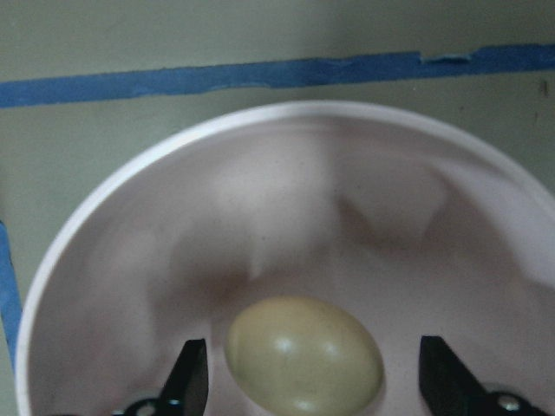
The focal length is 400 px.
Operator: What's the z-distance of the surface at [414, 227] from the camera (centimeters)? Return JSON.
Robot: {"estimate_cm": 15.8}
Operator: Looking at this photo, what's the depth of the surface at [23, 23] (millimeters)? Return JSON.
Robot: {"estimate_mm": 150}
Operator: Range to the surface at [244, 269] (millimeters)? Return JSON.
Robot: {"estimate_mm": 162}
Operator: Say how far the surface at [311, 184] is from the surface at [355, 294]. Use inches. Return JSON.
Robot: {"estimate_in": 1.9}
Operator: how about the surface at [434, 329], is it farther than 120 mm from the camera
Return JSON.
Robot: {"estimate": true}
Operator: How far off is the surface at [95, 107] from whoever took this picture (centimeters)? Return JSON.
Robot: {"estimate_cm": 15.6}
